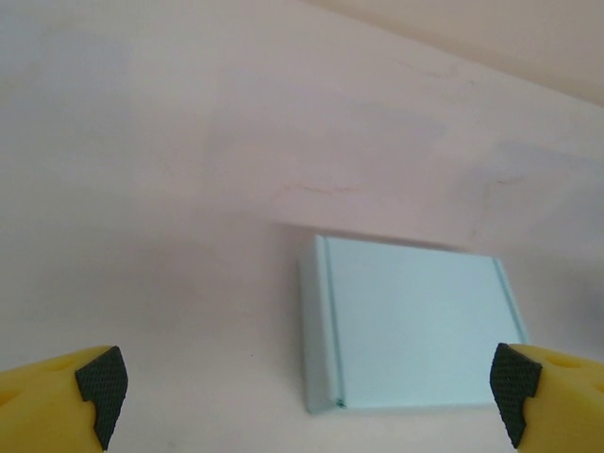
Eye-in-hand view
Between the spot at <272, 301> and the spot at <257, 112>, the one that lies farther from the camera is the spot at <257, 112>.
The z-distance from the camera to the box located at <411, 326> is 233 millimeters.
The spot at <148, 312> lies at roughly 221 millimeters from the camera.
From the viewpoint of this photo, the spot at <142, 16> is 348 millimeters away.
